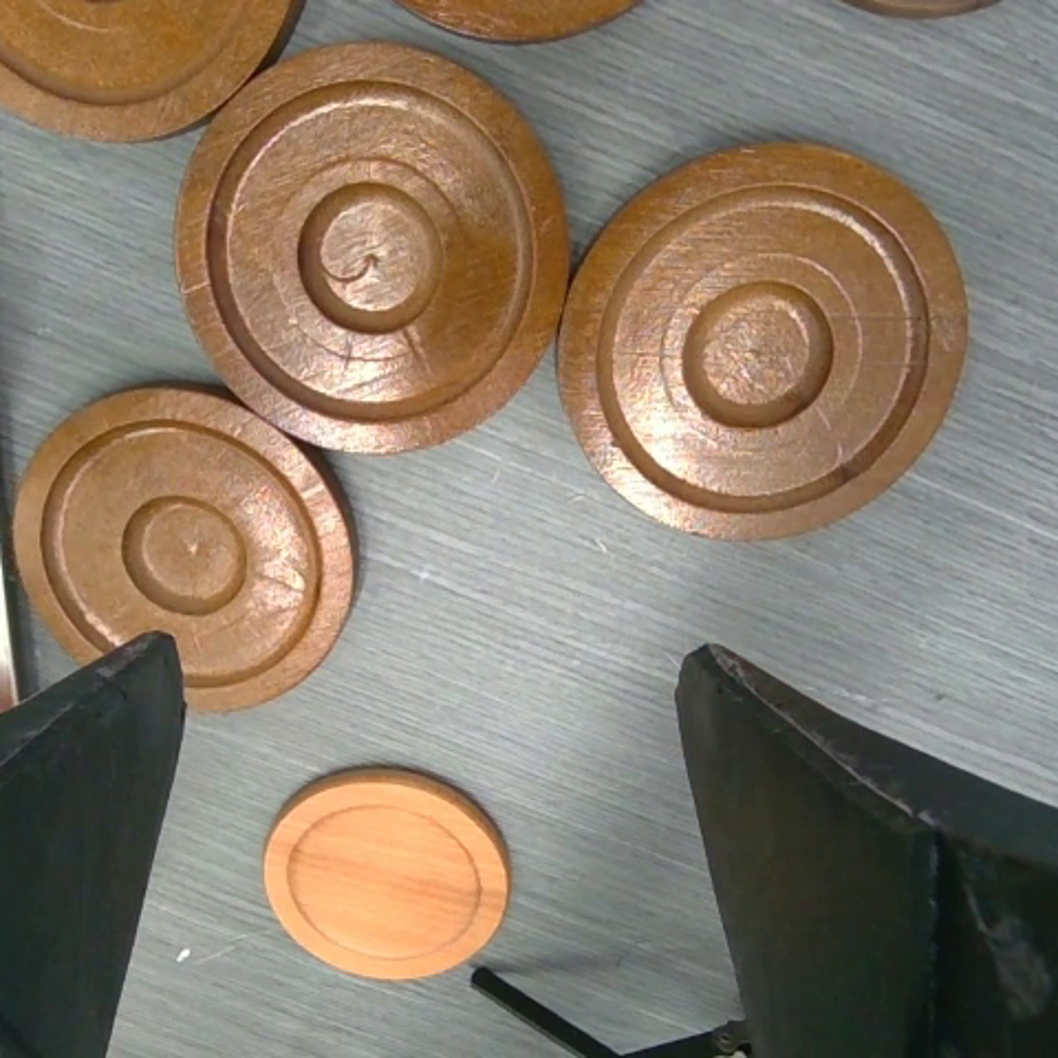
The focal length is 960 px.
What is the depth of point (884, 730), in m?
0.312
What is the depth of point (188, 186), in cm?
25.8
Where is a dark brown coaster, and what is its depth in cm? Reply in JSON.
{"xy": [759, 362], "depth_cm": 26.8}
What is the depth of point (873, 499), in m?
0.273
